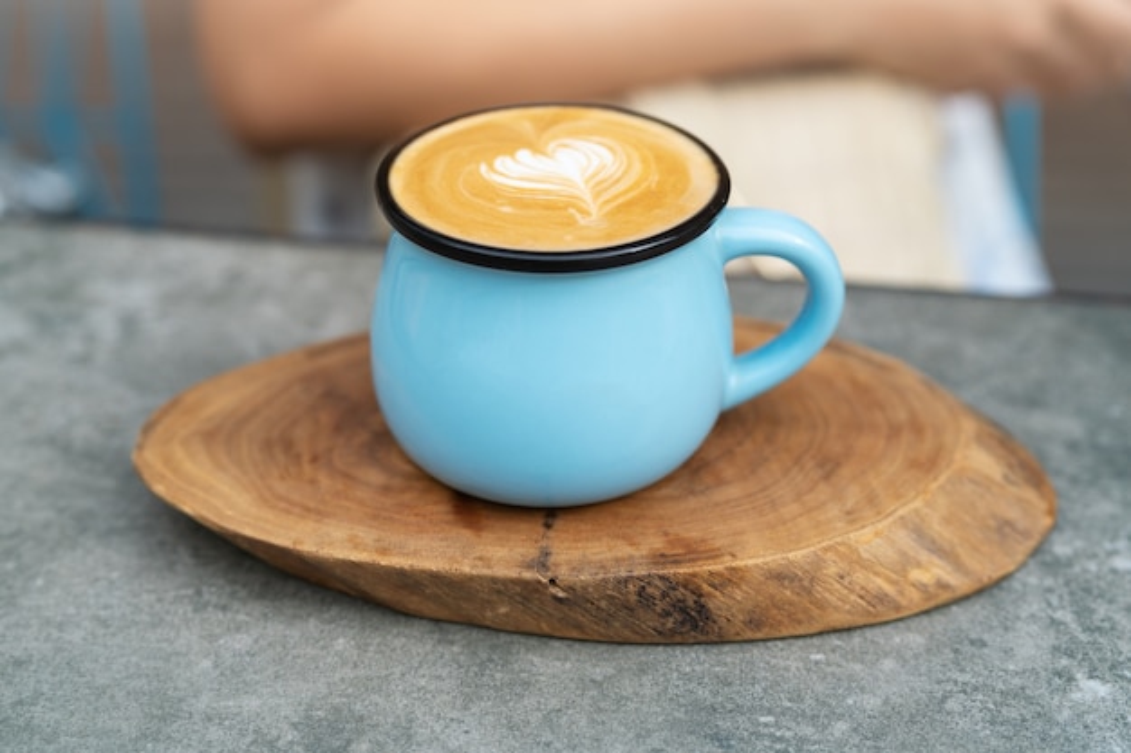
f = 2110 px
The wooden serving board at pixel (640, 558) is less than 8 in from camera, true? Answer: no
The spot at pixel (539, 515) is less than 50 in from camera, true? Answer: yes
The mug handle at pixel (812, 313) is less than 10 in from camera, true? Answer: no
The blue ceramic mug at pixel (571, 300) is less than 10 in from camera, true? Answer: no
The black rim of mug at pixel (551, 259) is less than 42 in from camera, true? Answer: yes
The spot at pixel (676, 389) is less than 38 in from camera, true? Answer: yes
